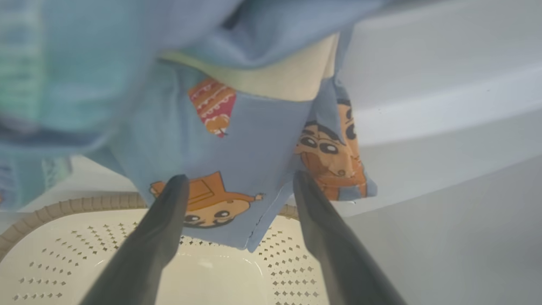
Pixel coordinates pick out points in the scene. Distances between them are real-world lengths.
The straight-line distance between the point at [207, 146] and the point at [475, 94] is 14.7 cm.
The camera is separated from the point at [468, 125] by 15.8 cm.
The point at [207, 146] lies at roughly 11.0 cm from the camera.
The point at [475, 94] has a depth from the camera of 14.9 cm.
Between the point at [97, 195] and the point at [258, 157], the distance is 16.7 cm.
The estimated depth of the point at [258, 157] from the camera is 11.9 cm.
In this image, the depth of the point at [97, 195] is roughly 20.5 cm.
